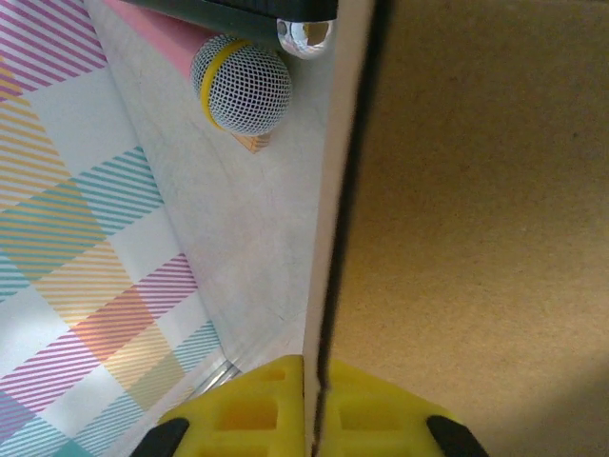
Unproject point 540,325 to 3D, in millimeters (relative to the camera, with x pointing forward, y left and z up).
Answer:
(152, -98, -39)

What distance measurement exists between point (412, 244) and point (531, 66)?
63 mm

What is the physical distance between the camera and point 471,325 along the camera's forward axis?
0.152 m

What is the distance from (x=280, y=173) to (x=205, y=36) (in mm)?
103

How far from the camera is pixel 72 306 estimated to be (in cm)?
44.1

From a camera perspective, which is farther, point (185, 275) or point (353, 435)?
point (185, 275)

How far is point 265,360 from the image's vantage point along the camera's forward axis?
22.43 inches

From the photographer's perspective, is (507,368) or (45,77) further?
(45,77)

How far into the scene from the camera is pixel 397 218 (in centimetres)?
12.8

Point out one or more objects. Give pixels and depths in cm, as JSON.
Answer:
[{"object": "toy microphone", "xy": [242, 84], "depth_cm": 18.4}]

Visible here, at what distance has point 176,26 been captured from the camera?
21.3cm

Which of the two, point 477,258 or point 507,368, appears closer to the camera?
point 477,258

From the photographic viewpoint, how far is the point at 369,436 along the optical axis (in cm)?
5.9

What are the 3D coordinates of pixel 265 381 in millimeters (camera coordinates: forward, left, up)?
(75, 7, -31)

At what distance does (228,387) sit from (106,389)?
57.7 centimetres

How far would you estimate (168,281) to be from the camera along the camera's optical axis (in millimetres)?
544

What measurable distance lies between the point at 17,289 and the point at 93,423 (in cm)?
27.7

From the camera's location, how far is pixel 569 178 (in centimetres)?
11.7
